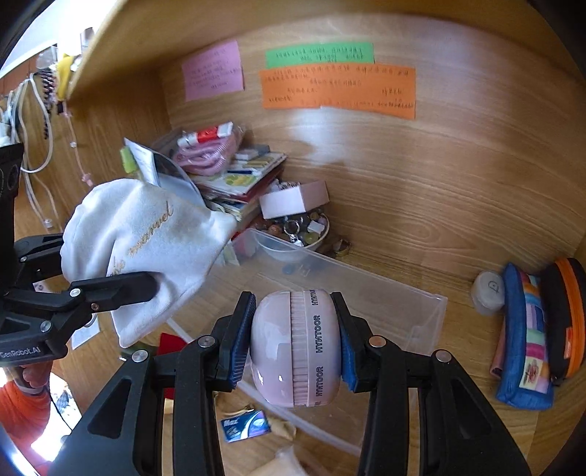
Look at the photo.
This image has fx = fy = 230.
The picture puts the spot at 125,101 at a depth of 11.2in.
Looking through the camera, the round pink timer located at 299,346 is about 3.1in away.
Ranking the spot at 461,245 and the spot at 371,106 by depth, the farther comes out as the spot at 461,245.
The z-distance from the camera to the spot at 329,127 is 10.3in.
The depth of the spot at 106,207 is 3.9in.
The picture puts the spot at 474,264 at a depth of 9.8in.
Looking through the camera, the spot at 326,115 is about 10.0in away.
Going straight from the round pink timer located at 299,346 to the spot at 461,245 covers 11.7in.
